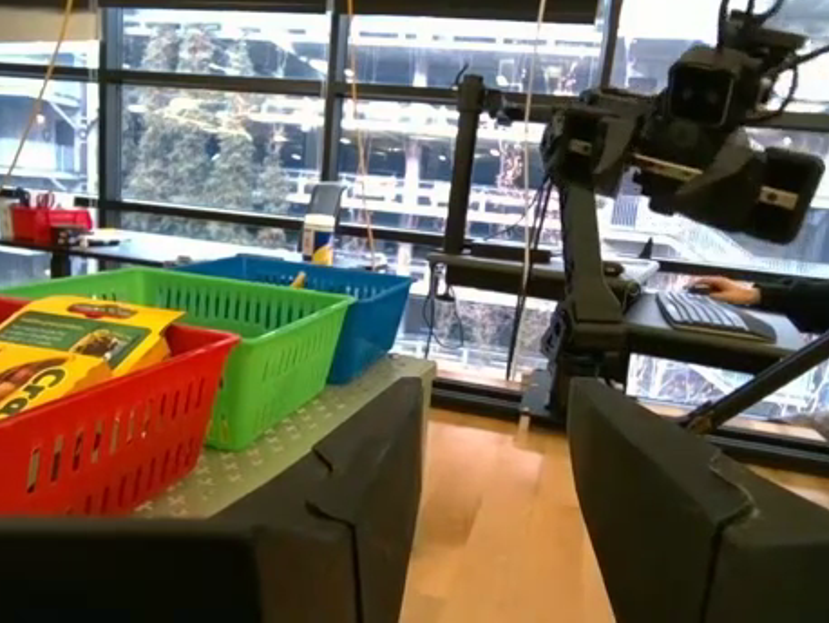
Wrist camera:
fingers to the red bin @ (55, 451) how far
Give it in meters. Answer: approx. 0.131 meters
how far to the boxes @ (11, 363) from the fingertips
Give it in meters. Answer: approx. 0.182 meters
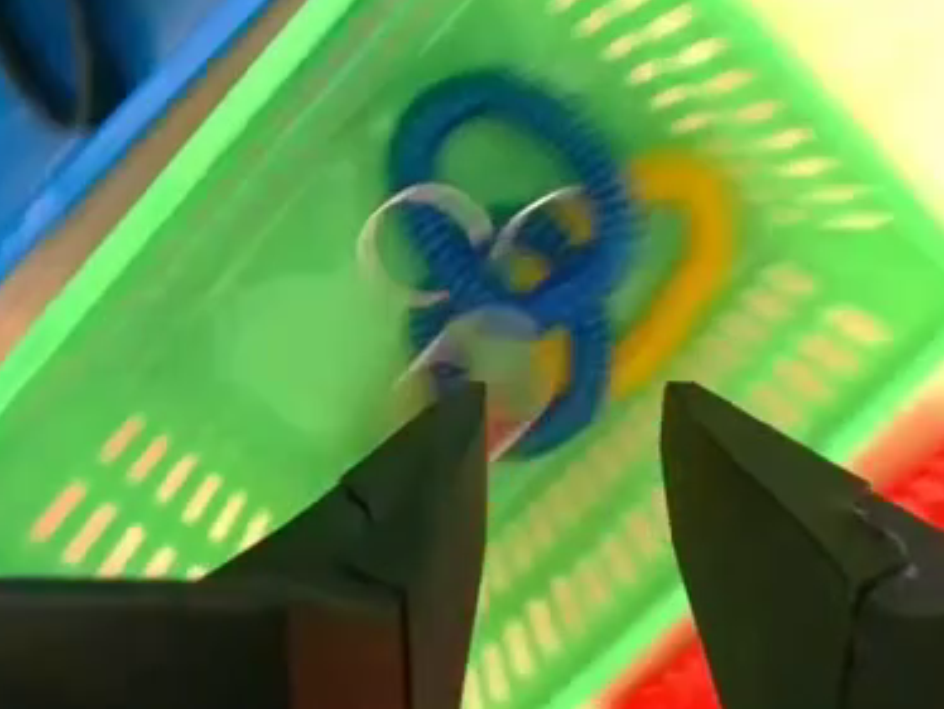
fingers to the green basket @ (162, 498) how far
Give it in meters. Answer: approx. 0.104 meters
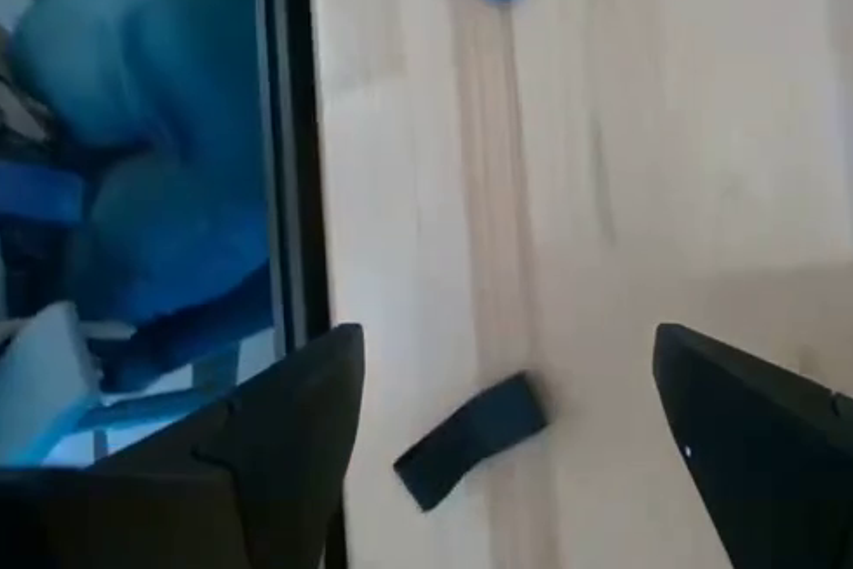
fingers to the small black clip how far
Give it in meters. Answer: approx. 0.096 meters
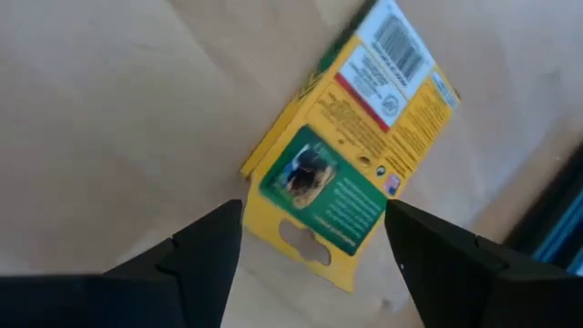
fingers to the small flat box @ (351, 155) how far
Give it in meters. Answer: approx. 0.035 meters
